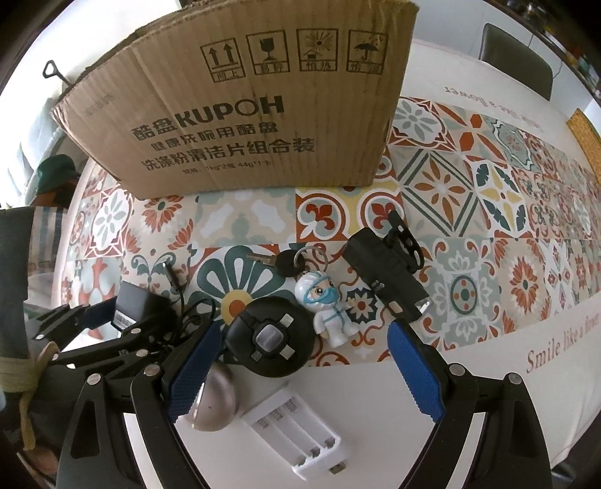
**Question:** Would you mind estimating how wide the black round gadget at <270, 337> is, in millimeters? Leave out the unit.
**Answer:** 52

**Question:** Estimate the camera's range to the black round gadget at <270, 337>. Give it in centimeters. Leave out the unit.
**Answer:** 13.4

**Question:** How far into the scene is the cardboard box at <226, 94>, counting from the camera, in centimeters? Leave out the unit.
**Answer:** 9.2

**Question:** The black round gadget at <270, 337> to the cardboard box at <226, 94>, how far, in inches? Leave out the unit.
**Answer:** 5.5

